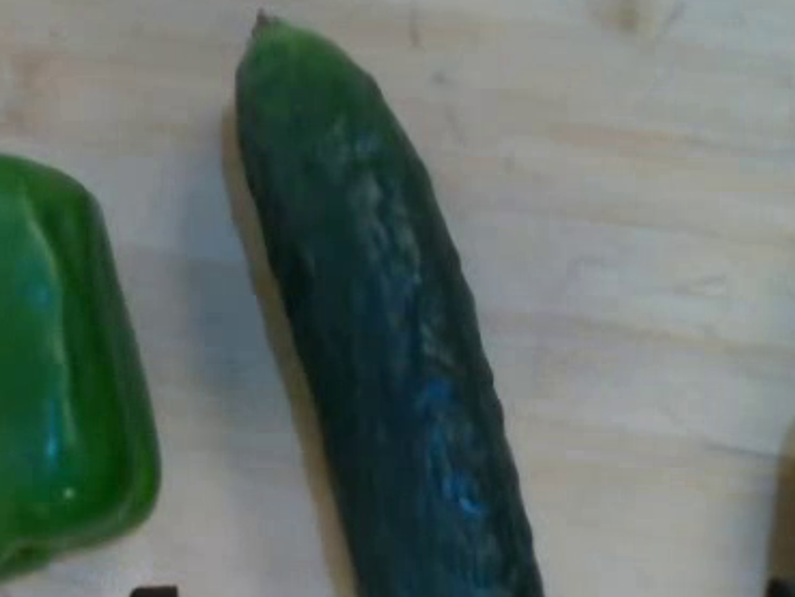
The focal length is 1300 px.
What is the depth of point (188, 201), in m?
0.32
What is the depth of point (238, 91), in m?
0.29
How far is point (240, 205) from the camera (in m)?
0.32
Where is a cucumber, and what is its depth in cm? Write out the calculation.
Position in the image: (358, 246)
Edge pixels: (326, 447), (499, 401)
Apparent span = sqrt((499 - 326)**2 + (447 - 401)**2) = 179 px
Physical span ~ 3.6 cm
Depth = focal length * physical span / apparent span = 1300 * 3.6 / 179 = 26.1 cm
